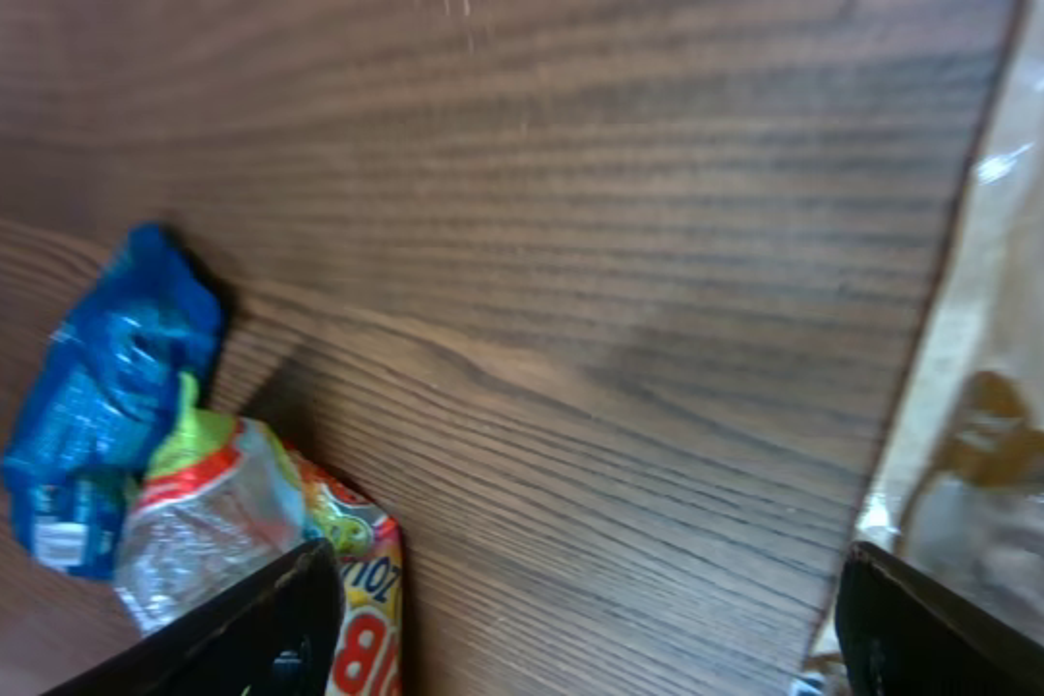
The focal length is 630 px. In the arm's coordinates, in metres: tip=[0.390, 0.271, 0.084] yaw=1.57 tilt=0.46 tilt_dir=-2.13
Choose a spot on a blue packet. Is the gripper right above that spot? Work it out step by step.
Blue packet: pixel (138, 335)
Where the gripper would land: (709, 415)
Gap right in the image ≈ -0.199 m
Gap up in the image ≈ 0.013 m
Image right, in the arm's axes = (cos(yaw), sin(yaw)) = (cos(1.57), sin(1.57)) = (0.001, 1.000)
Image up, in the arm's axes = (-sin(yaw), cos(yaw)) = (-1.000, 0.001)
Move = gap right × image right + gap up × image up = -0.199 × (0.001, 1.000) + 0.013 × (-1.000, 0.001) = (-0.013, -0.199) m
New position = tip + move = (0.390, 0.271) + (-0.013, -0.199) = (0.377, 0.072) m
Length of the move = √((-0.013)² + (-0.199)²) = 0.199 m
Lined up (within 0.02 m)? 0.199 ≥ 0.02, so no
